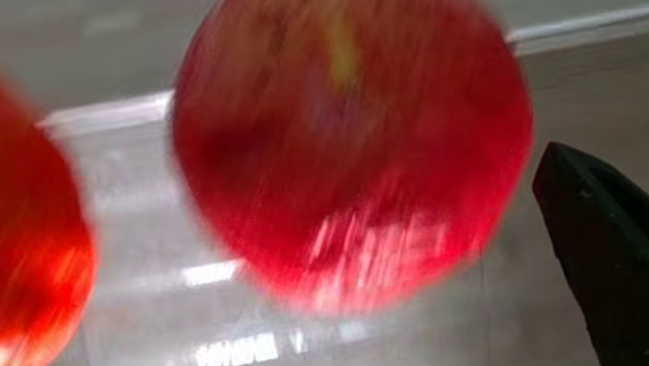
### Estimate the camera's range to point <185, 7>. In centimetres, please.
26.4 centimetres

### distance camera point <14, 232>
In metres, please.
0.146 metres

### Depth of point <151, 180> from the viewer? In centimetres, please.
27.7 centimetres

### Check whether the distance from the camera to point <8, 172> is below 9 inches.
yes

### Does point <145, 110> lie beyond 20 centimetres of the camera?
yes

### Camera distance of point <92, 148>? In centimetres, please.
26.8 centimetres

